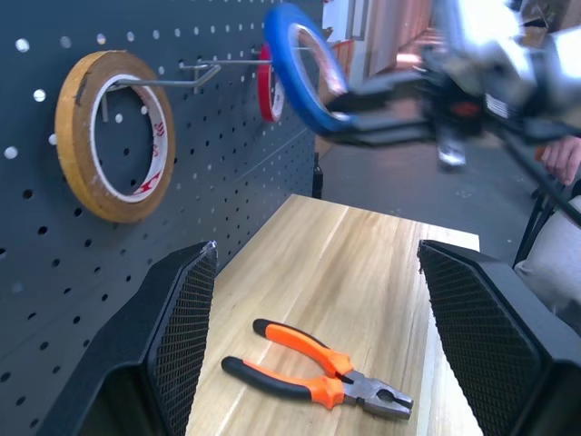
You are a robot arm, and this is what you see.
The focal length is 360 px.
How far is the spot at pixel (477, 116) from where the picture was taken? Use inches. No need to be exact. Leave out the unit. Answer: 9
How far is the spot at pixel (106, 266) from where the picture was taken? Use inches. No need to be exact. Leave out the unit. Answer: 10
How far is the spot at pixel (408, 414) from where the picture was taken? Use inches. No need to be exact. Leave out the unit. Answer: 11
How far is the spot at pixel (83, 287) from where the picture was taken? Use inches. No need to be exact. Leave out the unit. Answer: 9
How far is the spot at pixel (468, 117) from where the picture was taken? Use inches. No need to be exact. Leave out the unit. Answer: 9
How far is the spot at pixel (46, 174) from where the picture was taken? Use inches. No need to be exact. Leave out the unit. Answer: 8
